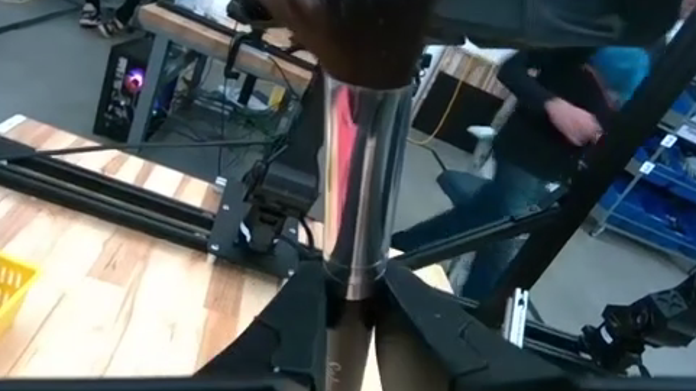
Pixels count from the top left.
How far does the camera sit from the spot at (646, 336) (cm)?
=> 72.9 cm.
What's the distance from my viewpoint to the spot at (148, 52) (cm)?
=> 235.2 cm.
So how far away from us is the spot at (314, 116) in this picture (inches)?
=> 21.0 in.
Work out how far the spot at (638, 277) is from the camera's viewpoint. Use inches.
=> 168.3 in.
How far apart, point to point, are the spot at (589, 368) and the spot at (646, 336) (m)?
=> 0.097 m.
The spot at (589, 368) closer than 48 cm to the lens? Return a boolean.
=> False
